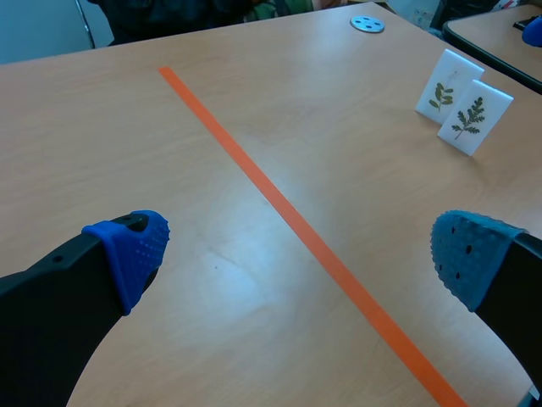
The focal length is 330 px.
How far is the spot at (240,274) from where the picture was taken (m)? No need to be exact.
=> The camera is 0.31 meters from the spot at (240,274).
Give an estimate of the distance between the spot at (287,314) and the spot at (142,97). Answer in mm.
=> I get 347 millimeters.
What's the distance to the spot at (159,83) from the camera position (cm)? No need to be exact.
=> It's roughly 47 centimeters from the lens.
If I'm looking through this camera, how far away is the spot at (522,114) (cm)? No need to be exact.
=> Around 55 centimeters.
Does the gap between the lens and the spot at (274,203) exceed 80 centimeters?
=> No.
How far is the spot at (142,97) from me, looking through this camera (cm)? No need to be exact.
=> Roughly 45 centimeters from the viewpoint.
